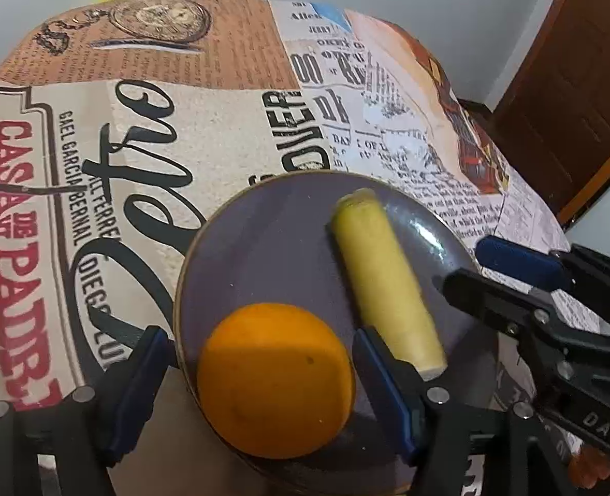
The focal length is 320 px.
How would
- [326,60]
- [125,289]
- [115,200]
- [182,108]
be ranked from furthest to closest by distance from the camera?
[326,60] → [182,108] → [115,200] → [125,289]

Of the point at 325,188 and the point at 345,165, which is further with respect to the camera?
the point at 345,165

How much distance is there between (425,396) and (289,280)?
0.109 meters

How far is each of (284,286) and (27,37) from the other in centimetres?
40.1

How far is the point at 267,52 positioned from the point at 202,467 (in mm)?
393

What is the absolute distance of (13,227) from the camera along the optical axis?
0.143m

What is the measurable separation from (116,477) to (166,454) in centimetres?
2.9

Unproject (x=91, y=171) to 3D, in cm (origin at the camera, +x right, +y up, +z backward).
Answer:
(-15.7, 5.8, -19.4)

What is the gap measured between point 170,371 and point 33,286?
0.327ft

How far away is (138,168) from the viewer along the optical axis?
206 mm

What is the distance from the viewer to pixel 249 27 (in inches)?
13.20

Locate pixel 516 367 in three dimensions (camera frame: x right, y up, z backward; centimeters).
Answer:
(16.8, -9.0, -19.4)

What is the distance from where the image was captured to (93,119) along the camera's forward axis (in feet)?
0.694

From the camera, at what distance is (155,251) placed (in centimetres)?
17.1

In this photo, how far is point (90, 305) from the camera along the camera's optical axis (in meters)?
0.137

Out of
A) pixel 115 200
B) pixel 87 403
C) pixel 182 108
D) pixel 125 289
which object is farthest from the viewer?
pixel 182 108

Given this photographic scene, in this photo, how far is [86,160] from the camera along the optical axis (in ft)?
0.642

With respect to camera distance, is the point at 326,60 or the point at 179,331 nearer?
the point at 179,331

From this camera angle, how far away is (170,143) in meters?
0.231

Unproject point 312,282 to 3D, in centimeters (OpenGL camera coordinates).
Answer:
(0.4, -1.9, -17.7)

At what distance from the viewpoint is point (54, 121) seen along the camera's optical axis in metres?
0.195

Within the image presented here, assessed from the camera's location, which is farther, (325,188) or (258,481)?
(325,188)

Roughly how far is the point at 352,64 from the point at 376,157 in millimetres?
157
